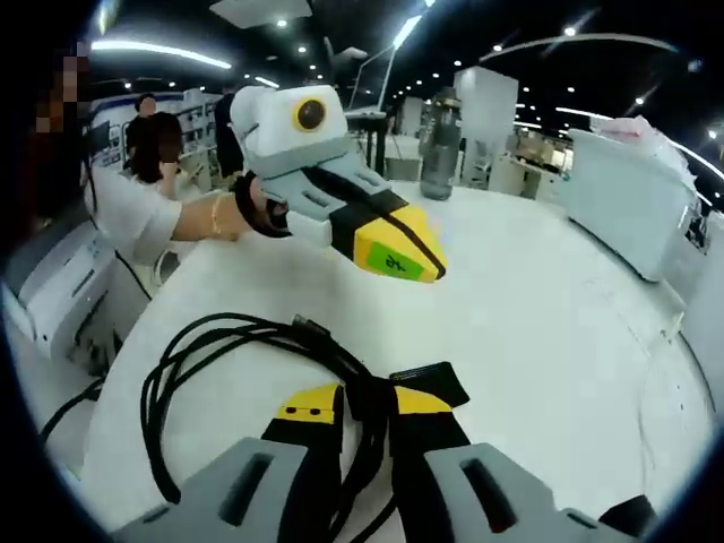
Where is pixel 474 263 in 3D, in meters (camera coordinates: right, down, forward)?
(0.122, -0.011, 0.270)

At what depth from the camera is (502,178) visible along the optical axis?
3143 millimetres

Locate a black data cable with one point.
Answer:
(198, 339)

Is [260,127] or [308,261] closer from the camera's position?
[260,127]

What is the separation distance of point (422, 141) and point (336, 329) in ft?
1.225

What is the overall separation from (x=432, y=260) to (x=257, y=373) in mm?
131

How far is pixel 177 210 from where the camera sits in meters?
0.273

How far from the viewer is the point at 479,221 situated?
395 millimetres

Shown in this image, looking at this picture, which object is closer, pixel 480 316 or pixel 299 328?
pixel 299 328

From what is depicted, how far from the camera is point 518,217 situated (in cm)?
44.9

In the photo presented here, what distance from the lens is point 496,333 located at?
0.177 meters

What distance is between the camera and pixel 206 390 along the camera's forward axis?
0.115 m

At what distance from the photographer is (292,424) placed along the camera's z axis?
0.067 m

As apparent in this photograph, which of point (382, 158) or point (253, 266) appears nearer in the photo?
point (253, 266)

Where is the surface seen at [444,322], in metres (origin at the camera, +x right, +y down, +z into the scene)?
(0.058, 0.042, 0.186)

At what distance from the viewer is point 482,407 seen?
122mm

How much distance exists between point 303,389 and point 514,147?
4.351 metres

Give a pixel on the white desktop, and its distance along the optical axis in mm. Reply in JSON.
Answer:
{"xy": [566, 339], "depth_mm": 166}

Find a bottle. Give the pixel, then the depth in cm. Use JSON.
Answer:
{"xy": [439, 158], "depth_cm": 42.7}

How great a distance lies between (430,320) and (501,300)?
8.6 centimetres
